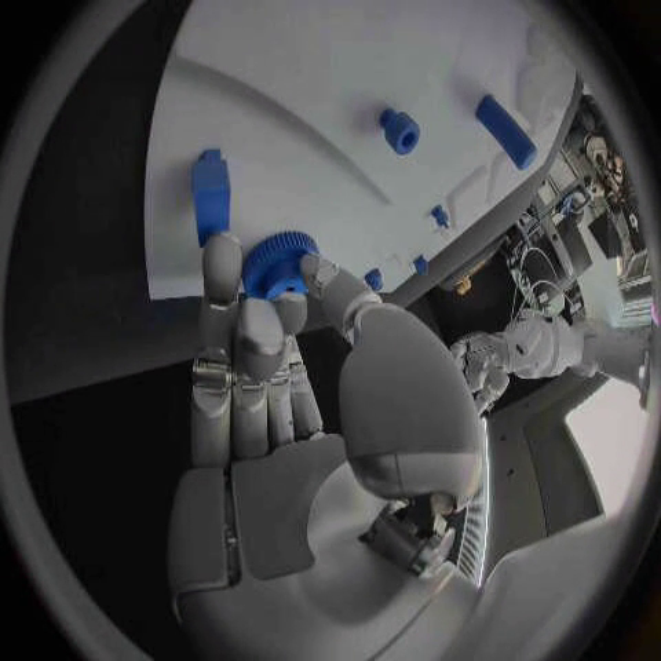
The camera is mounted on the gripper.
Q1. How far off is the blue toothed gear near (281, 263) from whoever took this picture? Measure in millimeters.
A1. about 125 millimeters

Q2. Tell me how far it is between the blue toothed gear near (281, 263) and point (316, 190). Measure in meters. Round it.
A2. about 0.05 meters

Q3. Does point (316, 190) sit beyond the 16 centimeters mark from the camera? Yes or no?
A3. no

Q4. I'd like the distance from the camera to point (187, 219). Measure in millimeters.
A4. about 71 millimeters

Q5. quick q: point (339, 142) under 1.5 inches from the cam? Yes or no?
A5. no

